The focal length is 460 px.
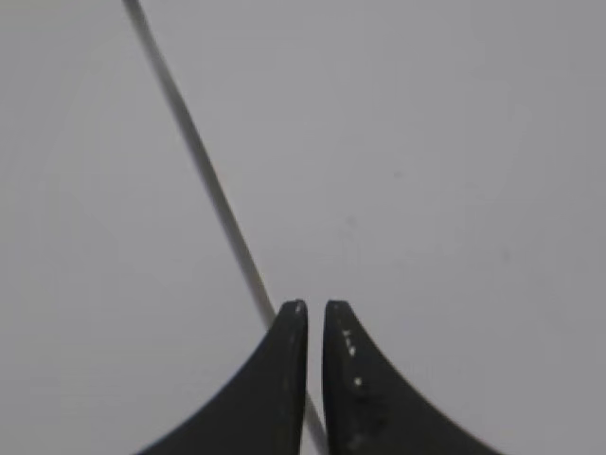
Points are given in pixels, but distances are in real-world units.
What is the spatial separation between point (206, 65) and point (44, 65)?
9.8cm

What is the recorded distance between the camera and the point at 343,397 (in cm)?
7.7

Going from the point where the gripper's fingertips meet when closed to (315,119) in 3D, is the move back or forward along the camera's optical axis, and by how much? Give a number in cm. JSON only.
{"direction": "forward", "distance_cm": 16.3}

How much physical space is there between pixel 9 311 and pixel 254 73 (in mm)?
193

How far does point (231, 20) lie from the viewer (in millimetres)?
300

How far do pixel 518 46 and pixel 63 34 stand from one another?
28.7 cm

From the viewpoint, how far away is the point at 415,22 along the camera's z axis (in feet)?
0.998

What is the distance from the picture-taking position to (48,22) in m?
0.294

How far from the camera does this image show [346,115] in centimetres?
28.5

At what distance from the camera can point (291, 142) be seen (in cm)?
27.8

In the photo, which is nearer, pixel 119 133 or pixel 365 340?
pixel 365 340

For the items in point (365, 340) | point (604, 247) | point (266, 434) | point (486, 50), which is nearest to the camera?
point (266, 434)

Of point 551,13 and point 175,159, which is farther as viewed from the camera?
point 551,13

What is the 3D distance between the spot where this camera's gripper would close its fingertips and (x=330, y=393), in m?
0.025

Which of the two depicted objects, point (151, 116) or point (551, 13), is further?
point (551, 13)

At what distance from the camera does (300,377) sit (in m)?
0.094

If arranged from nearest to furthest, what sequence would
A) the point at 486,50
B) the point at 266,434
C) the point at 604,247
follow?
the point at 266,434 < the point at 604,247 < the point at 486,50

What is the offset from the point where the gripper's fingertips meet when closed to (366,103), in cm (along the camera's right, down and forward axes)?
(3.7, -10.1, 16.7)

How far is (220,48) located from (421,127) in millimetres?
134

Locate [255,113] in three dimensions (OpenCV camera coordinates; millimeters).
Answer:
(-29, -59, 283)

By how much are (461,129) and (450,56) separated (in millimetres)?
50

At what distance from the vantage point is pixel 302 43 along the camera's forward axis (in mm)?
297

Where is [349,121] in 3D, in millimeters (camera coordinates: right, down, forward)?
(29, -54, 284)

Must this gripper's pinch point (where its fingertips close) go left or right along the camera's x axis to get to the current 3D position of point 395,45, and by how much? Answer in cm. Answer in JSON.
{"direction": "right", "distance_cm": 5.6}

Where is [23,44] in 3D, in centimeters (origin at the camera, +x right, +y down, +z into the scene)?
(-17.2, -10.3, 28.9)

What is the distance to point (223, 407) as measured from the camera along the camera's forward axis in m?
0.073
